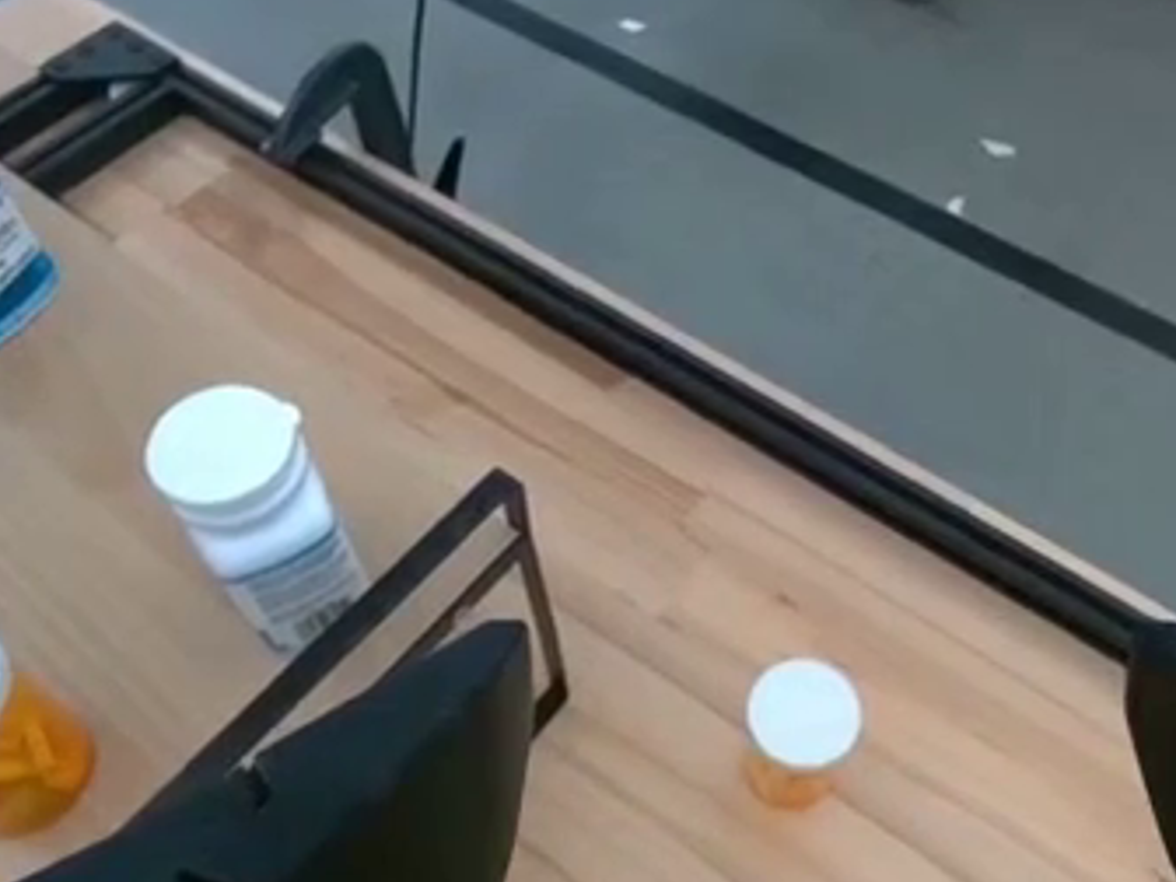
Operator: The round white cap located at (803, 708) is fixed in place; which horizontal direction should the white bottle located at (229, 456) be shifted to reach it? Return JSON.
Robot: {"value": "right"}
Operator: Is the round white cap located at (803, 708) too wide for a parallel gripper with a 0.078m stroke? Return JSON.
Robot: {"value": false}
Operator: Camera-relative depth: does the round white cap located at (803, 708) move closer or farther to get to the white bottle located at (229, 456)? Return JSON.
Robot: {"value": "closer"}
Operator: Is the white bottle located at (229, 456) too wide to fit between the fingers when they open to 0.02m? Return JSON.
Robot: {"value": true}
